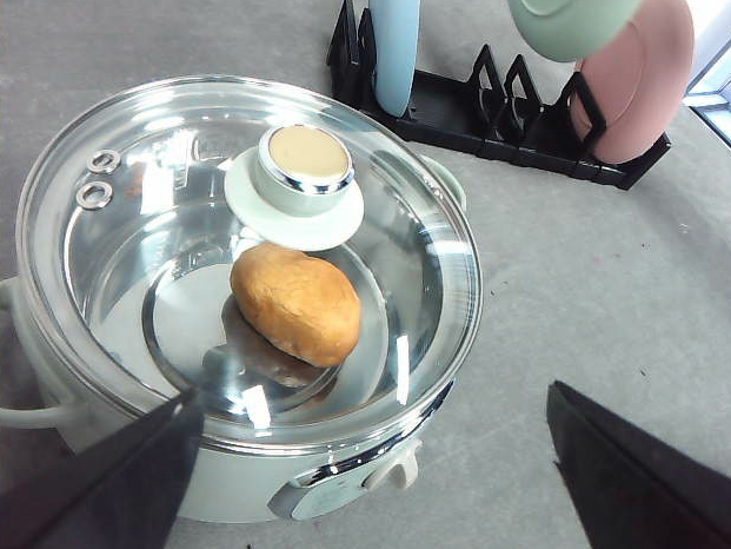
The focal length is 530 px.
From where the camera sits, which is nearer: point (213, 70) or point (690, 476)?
point (690, 476)

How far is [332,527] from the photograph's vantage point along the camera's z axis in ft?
1.149

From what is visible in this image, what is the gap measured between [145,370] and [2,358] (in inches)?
4.00

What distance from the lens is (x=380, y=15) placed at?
49.4cm

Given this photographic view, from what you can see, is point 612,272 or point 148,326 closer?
point 148,326

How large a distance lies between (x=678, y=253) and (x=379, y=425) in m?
0.559

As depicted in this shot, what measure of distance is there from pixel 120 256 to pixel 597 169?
566mm

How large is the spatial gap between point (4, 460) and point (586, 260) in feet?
1.782

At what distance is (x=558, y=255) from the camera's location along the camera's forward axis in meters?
0.578

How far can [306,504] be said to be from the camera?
0.269 m

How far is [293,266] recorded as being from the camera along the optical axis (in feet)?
1.081

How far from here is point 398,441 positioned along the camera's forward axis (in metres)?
0.262

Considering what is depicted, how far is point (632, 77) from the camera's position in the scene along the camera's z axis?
1.893 ft

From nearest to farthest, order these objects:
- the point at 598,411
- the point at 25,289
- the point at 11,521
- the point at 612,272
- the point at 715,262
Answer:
the point at 11,521 → the point at 598,411 → the point at 25,289 → the point at 612,272 → the point at 715,262

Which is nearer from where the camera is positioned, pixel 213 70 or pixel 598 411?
pixel 598 411

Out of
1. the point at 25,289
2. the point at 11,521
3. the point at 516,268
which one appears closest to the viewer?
the point at 11,521

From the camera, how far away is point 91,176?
0.291 m

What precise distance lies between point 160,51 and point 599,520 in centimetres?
60.3

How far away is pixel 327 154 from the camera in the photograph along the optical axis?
0.840 ft

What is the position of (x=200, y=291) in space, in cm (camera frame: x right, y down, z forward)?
(-11.4, 1.2, 37.4)

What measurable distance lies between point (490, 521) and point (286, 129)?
12.03 inches

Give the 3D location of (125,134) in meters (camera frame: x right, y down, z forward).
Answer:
(-0.135, -0.079, 0.307)

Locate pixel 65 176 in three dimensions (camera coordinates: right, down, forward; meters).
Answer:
(-0.152, -0.050, 0.278)
